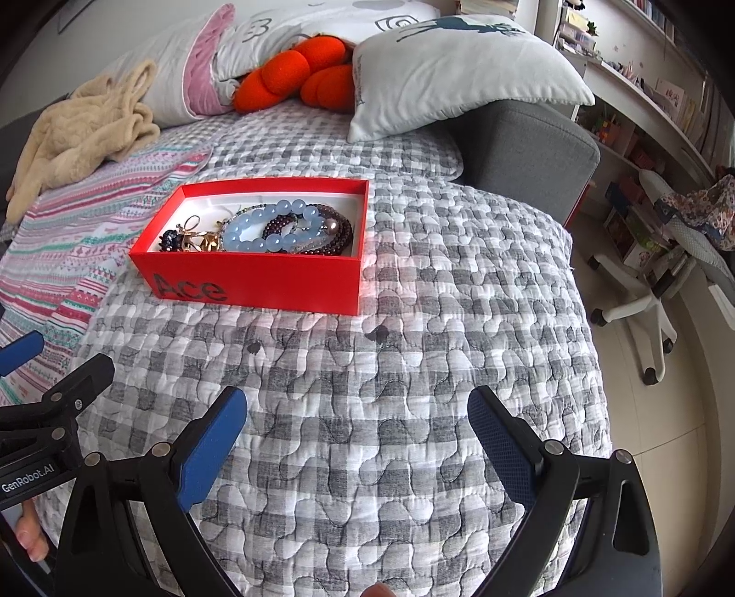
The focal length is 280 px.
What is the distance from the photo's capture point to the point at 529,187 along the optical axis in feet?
1.09

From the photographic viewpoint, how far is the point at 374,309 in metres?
0.21

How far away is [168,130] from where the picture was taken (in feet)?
1.98

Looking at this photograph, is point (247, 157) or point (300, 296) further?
point (247, 157)

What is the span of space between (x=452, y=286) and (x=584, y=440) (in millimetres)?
170

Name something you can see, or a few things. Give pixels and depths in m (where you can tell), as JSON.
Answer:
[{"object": "dark red bead bracelet", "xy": [338, 234]}, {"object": "dark brooch", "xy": [169, 238], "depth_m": 0.172}, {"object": "office chair", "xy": [652, 293]}, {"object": "deer pillow", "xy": [459, 69]}, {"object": "pale blue bead bracelet", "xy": [271, 225]}]

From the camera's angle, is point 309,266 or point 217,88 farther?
point 217,88

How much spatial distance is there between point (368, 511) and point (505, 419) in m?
0.10

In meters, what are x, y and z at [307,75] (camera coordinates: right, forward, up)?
(-0.129, 0.511, 0.584)

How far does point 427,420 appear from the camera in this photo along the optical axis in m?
0.16

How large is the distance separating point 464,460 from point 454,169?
39.6 cm

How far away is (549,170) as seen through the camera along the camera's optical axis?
300 millimetres

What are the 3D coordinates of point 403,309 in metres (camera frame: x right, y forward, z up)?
(0.032, 0.206, 0.001)

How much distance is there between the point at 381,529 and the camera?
12.0 cm

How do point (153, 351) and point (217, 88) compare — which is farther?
point (217, 88)

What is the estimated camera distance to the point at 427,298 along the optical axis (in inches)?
8.39

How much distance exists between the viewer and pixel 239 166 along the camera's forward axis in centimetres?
34.7

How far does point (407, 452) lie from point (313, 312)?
117mm
